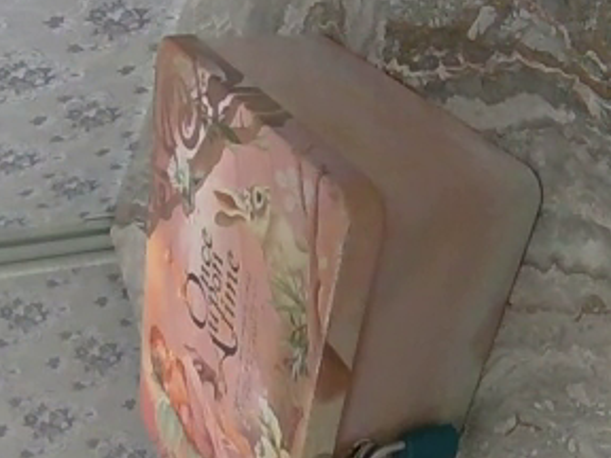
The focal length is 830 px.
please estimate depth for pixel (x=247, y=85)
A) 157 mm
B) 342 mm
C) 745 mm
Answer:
B
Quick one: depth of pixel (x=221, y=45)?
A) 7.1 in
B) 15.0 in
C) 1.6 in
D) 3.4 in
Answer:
B
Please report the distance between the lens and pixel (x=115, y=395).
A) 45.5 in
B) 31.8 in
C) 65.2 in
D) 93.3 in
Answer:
B
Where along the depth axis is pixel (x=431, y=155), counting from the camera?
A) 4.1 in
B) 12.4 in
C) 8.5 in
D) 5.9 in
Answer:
B
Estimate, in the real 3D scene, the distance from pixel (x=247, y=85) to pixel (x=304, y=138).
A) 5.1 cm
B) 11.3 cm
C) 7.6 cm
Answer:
A
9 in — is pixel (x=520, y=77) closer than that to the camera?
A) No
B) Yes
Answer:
A
